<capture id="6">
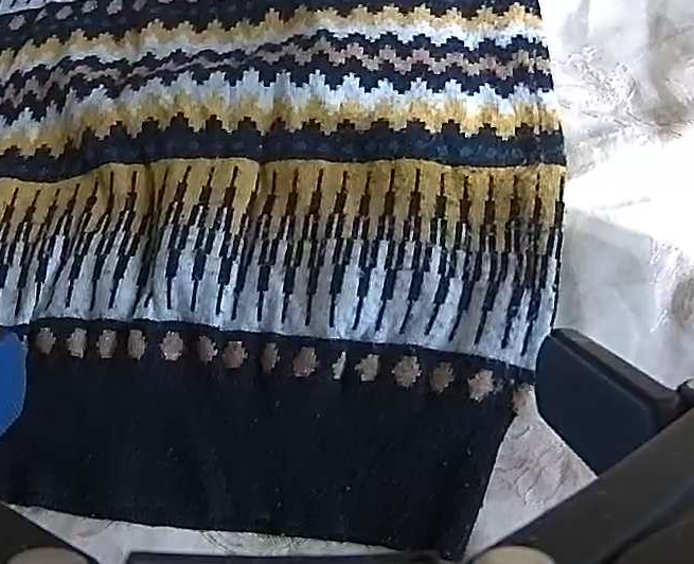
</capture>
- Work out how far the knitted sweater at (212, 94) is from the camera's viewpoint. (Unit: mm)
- 340 millimetres
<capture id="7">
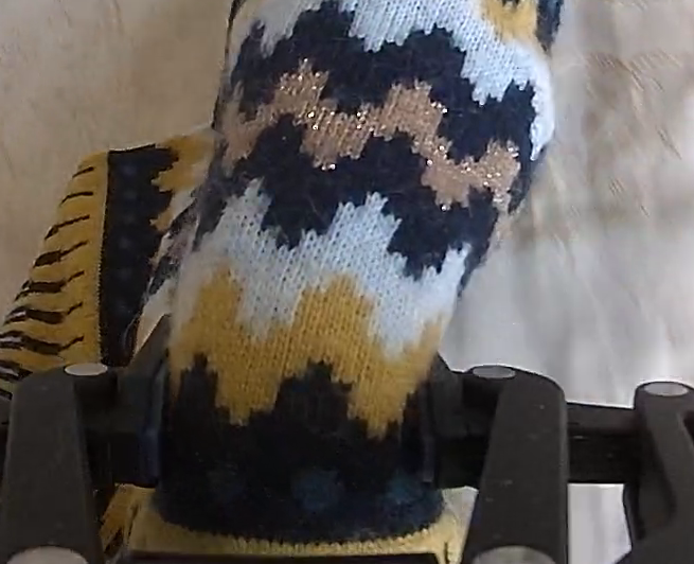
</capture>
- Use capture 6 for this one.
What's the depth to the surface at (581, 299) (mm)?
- 278 millimetres
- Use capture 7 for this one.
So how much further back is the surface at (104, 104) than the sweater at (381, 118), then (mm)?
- 203 millimetres
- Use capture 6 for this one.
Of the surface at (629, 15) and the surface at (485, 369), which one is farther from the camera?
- The surface at (629, 15)
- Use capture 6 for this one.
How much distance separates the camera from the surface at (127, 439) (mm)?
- 278 millimetres
